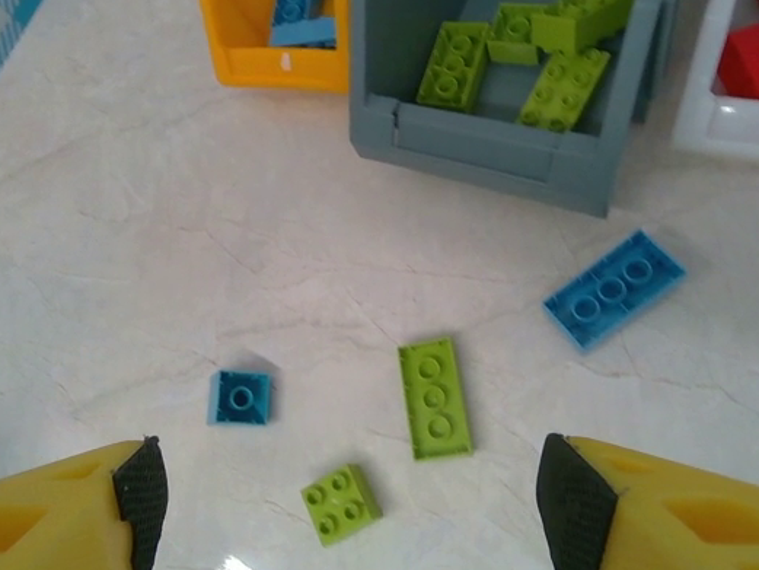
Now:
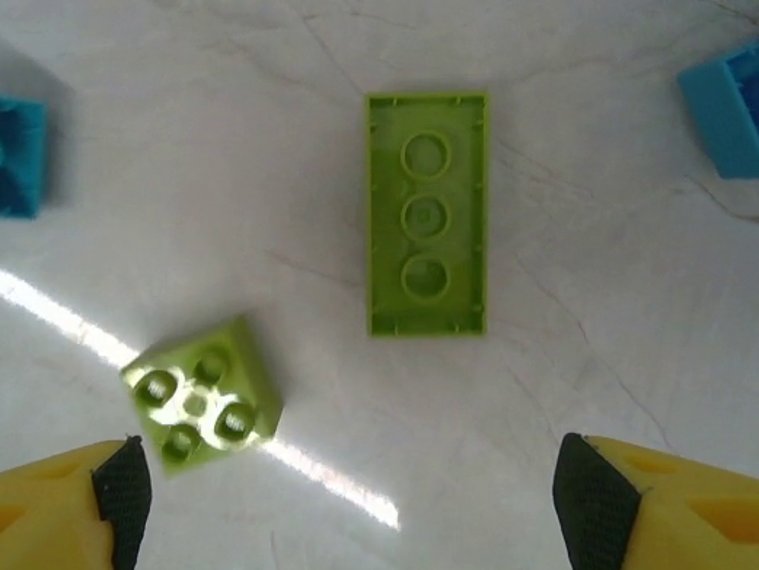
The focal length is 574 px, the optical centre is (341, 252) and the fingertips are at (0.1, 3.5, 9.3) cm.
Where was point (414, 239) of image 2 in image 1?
[430, 410]
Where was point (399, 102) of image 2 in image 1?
[412, 348]
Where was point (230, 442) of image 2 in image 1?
[350, 521]
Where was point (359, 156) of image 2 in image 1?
[403, 376]
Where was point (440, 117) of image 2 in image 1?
[432, 350]
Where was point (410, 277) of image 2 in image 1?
[431, 429]
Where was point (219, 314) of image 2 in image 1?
[347, 464]
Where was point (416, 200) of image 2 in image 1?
[427, 390]
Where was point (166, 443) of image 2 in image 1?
[321, 525]
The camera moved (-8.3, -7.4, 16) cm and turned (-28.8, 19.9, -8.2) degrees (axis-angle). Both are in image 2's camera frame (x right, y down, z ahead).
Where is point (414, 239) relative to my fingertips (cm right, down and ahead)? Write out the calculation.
Same point in image 1: (430, 410)
Lens distortion: small
Without the rotation = (430, 410) rotated by (28.8, -19.9, 8.2) degrees = (223, 109)
Shift in x = 223 - 414 = -191 px
Pixels from centre = 223 - 341 = -118 px
Depth = (focal length * move right - pixels from centre * move ahead) / shift = (574 * (-8.3) - (-118) * 16) / (-191) = (-4764.2 - (-1888)) / (-191) = -2876.2 / (-191) = 15.1 cm
Right of the camera = (x - centre x) * depth / focal length = (414 - 341) * 15.1 / 574 = 1.9 cm
Down from the camera = (y - centre y) * depth / focal length = (239 - 252) * 15.1 / 574 = -0.3 cm
Offset = (right, down, depth) - fingertips = (1.9, -0.3, 15.1) - (0.1, 3.5, 9.3) = (1.8, -3.8, 5.8) cm
Between the fingers? no
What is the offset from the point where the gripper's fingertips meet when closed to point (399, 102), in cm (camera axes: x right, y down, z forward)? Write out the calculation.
Same point in image 1: (412, 348)
Lens distortion: small
Without the rotation = (412, 348) rotated by (28.8, -19.9, 8.2) degrees = (212, 42)
Shift in x = 212 - 399 = -187 px
Pixels from centre = 212 - 341 = -129 px
Depth = (focal length * move right - pixels from centre * move ahead) / shift = (574 * (-8.3) - (-129) * 16) / (-187) = (-4764.2 - (-2064)) / (-187) = -2700.2 / (-187) = 14.4 cm
Right of the camera = (x - centre x) * depth / focal length = (399 - 341) * 14.4 / 574 = 1.5 cm
Down from the camera = (y - centre y) * depth / focal length = (102 - 252) * 14.4 / 574 = -3.8 cm
Offset = (right, down, depth) - fingertips = (1.5, -3.8, 14.4) - (0.1, 3.5, 9.3) = (1.4, -7.3, 5.1) cm
Between the fingers? no
